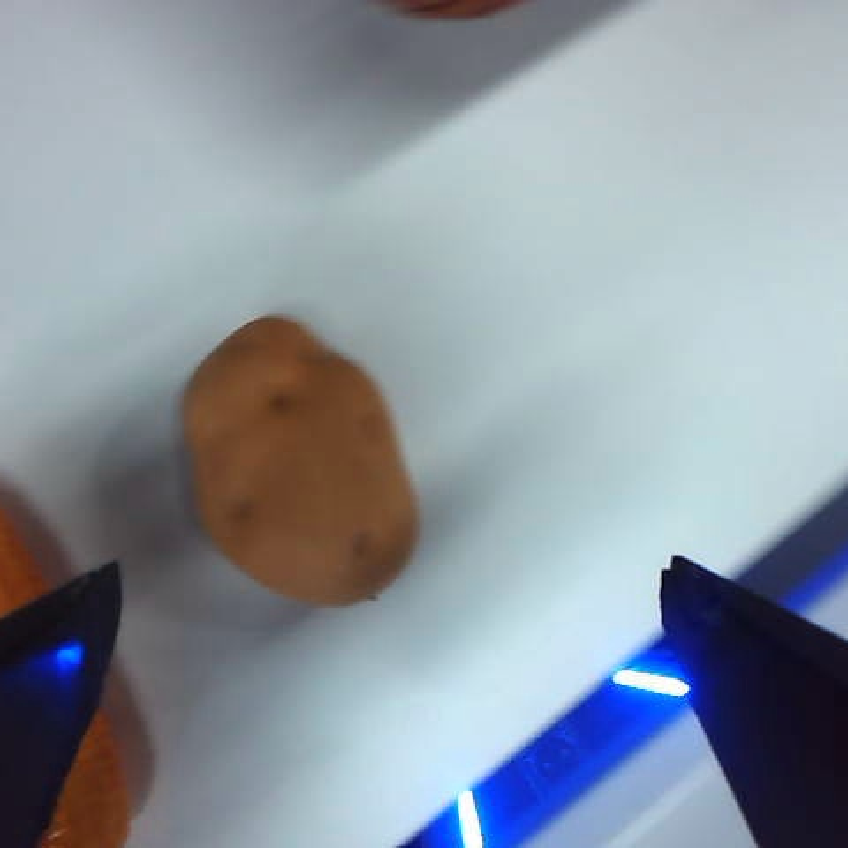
Measured sideways from the fingers, the position of the potato located at x=297, y=458 is 0.027 metres to the left.
The approach-axis offset between the TCP and the potato located at x=297, y=458 is 0.088 metres.
